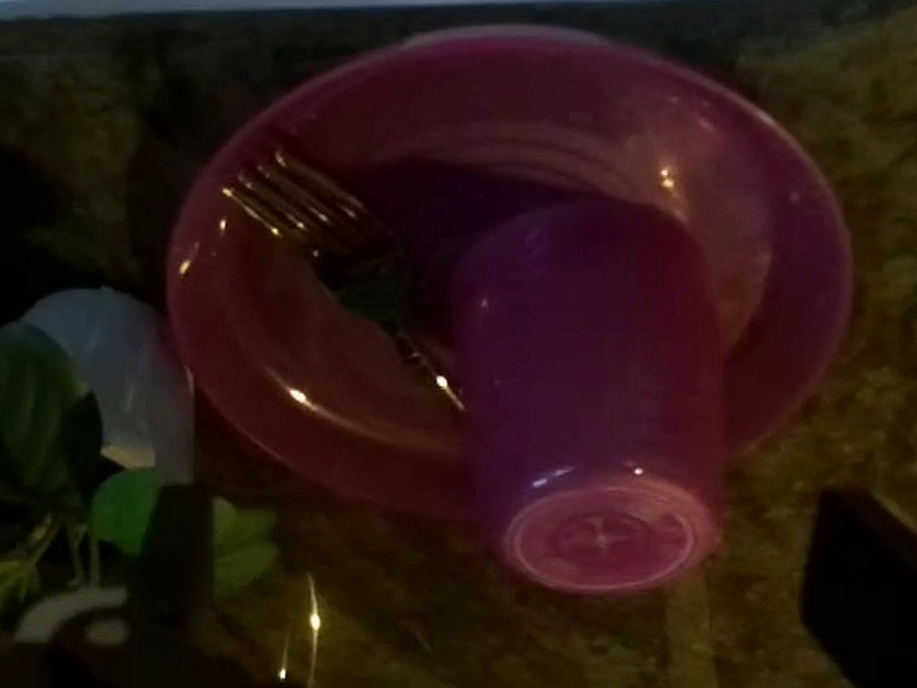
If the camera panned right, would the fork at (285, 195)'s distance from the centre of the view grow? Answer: yes
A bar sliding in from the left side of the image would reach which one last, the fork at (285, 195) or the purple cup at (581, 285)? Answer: the purple cup
